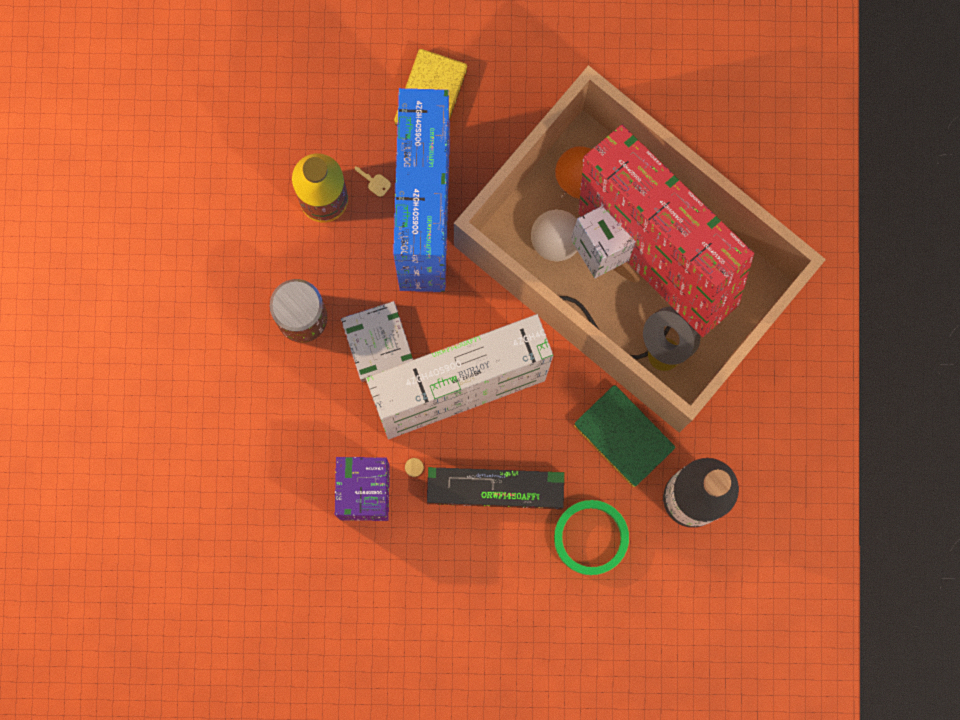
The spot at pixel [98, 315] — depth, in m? It's roughly 3.02 meters from the lens.
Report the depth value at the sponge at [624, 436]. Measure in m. About 2.98 meters.
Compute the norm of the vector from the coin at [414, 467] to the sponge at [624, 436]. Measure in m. I'd say 0.27 meters.
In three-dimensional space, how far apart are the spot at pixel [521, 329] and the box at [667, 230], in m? Somewhere around 0.21 meters.
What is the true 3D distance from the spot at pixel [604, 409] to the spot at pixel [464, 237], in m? My estimate is 0.29 meters.
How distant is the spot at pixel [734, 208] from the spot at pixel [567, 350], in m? Just about 0.29 meters.
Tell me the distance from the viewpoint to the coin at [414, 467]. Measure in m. 3.00 meters.
